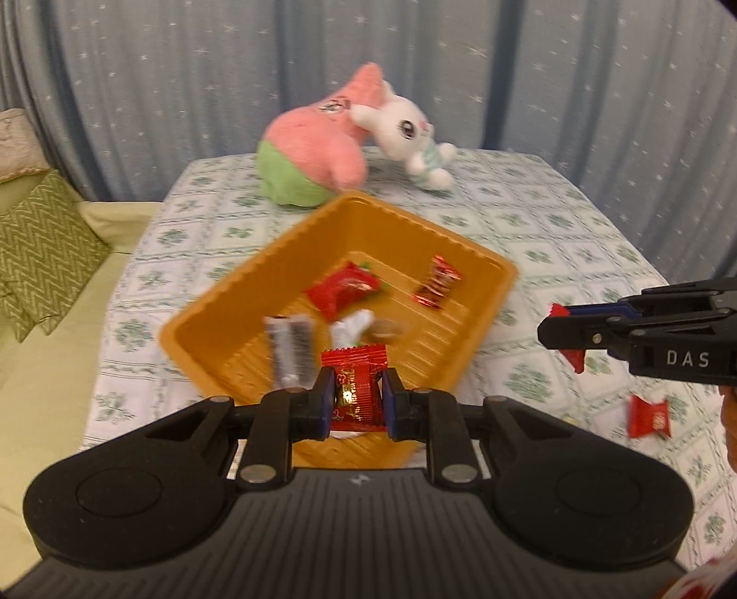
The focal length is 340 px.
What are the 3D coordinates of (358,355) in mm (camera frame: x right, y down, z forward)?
(-1, 29, 154)

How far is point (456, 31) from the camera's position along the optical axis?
0.518m

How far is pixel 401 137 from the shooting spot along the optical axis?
451 mm

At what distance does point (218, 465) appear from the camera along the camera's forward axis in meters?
0.071

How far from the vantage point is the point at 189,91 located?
69.8 cm

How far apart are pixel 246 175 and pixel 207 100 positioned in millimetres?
362

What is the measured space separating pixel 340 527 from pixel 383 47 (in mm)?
811

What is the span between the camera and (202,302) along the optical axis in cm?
27.4

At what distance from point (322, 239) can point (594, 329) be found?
0.933ft

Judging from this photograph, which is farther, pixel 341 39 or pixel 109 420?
pixel 341 39

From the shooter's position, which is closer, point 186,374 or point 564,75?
point 186,374

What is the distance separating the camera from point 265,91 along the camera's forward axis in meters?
0.717

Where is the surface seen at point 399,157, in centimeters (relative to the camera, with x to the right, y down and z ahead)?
(5.8, -19.8, 47.9)

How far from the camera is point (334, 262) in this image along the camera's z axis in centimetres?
39.5

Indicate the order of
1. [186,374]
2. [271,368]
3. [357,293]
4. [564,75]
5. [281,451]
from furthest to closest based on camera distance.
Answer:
[564,75], [357,293], [271,368], [186,374], [281,451]

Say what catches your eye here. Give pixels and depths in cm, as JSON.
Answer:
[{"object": "white rabbit plush", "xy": [410, 134], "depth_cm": 45.6}, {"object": "orange plastic tray", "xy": [221, 304], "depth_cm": 28.8}, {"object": "red-wrapped candy", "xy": [355, 392], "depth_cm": 14.1}]

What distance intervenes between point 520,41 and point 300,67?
1.743 ft

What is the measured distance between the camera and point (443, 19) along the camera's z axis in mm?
511
